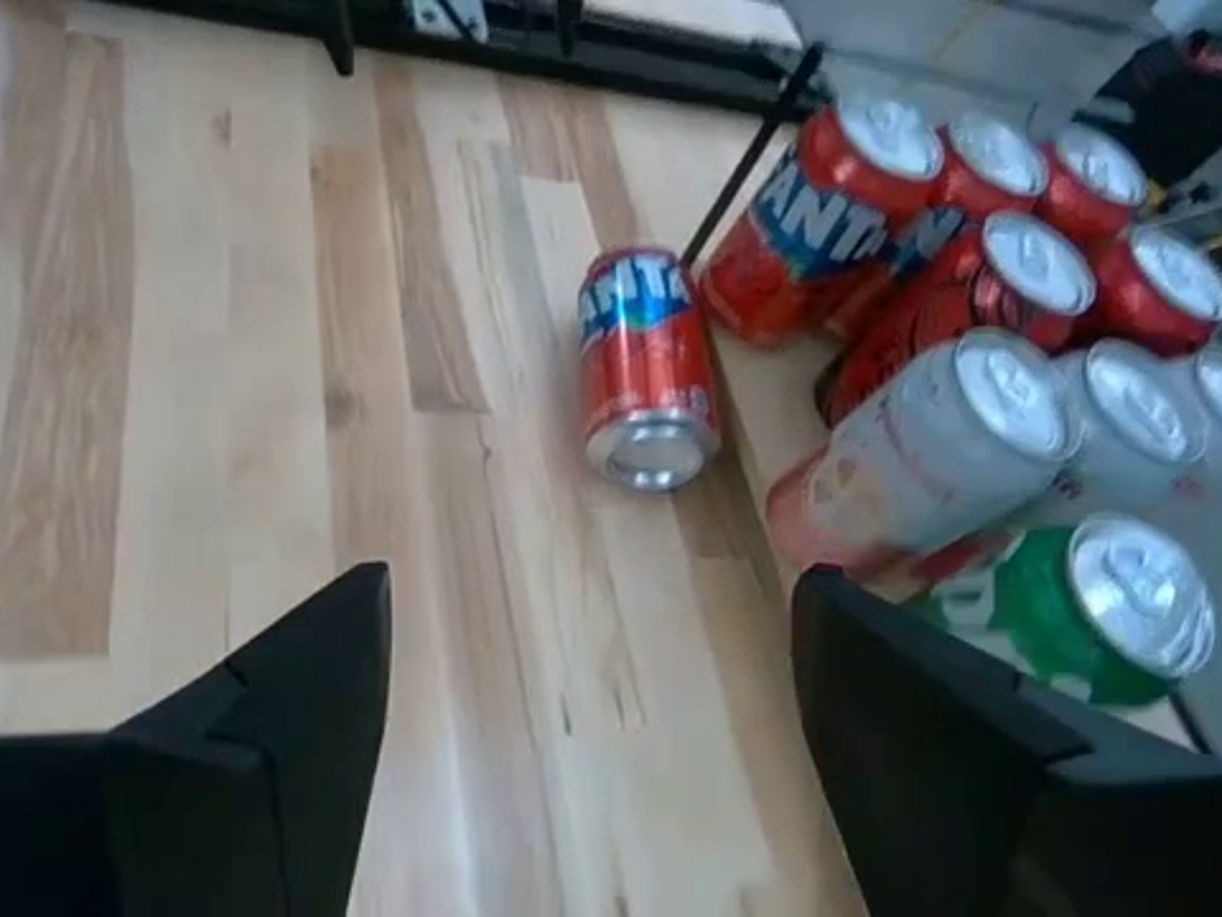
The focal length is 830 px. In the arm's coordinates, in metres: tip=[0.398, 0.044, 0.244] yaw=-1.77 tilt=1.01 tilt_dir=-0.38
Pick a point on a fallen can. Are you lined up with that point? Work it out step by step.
Fallen can: pixel (637, 396)
Going straight down, the gripper lands at: (368, 891)
Error right in the image ~ 0.095 m
Error up in the image ~ 0.203 m
Image right, in the arm's axes = (cos(yaw), sin(yaw)) = (cos(-1.77), sin(-1.77)) = (-0.198, -0.980)
Image up, in the arm's axes = (-sin(yaw), cos(yaw)) = (0.980, -0.198)
Move = error right * image right + error up * image up = 0.095 * (-0.198, -0.980) + 0.203 * (0.980, -0.198) = (0.180, -0.133) m
Goal = tip + move = (0.398, 0.044) + (0.180, -0.133) = (0.578, -0.089) m
Distance to move = sqrt(0.180**2 + (-0.133)**2) = 0.224 m
Lined up (within 0.02 m)? 0.224 >= 0.02, so no
